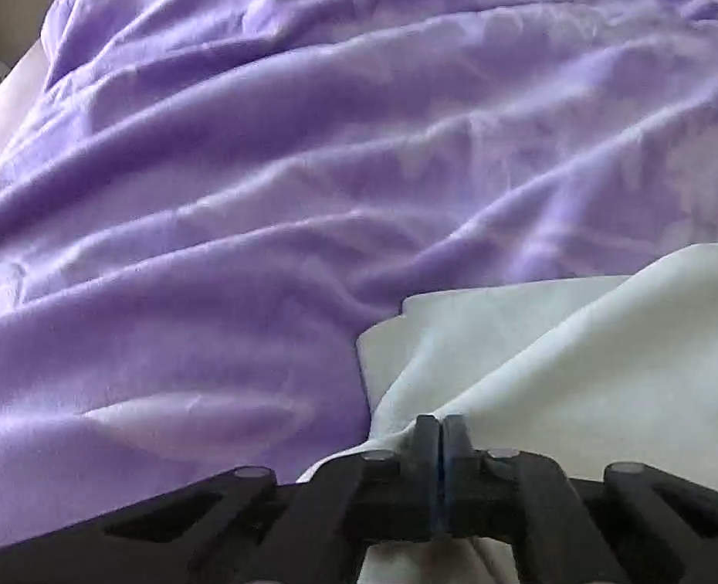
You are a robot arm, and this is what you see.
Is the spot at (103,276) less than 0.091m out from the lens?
no
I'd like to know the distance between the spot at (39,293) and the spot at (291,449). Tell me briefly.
approx 0.111m
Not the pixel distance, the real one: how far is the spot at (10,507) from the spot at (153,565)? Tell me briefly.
About 0.081m apart.
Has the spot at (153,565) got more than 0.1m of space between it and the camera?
no
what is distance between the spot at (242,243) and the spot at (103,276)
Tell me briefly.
0.049m or so.
